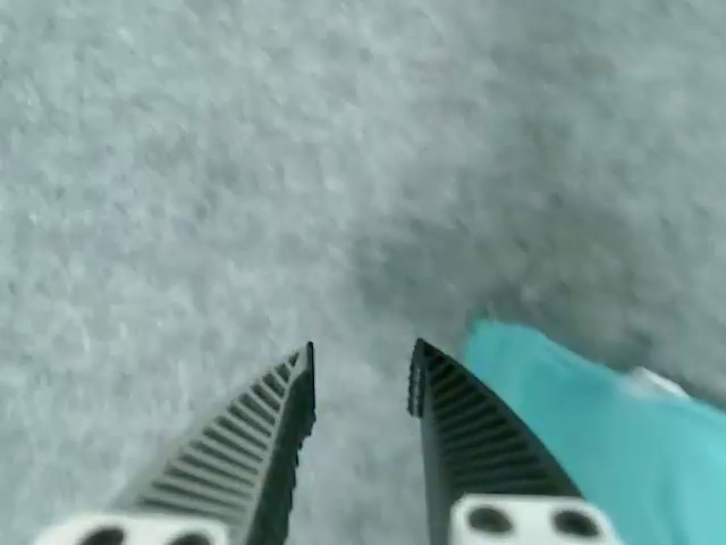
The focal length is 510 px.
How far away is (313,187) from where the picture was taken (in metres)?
0.18

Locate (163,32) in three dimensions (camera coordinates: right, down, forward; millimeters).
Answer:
(-67, -83, 176)

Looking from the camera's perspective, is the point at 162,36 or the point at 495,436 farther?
the point at 162,36

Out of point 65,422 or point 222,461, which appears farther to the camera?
point 65,422

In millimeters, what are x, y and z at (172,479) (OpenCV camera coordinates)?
(-30, 33, 83)

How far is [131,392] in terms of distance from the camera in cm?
17.4

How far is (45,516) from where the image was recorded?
17.4 cm

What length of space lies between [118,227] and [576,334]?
0.16 meters

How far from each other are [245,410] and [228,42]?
0.434 ft

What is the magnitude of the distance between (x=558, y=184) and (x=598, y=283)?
0.122 feet

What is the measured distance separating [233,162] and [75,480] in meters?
0.12

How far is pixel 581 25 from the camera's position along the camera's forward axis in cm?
18.0

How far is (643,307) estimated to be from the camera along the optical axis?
0.18 metres

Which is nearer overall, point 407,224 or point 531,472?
point 531,472

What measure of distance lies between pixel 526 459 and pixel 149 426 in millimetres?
133

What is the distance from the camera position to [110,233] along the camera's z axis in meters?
0.17

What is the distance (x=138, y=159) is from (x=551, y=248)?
146mm

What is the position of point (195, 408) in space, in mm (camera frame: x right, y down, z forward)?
(-56, 46, 175)

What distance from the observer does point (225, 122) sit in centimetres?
17.7

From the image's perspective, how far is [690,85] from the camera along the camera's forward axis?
182 mm

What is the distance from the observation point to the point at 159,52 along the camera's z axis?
6.94 inches
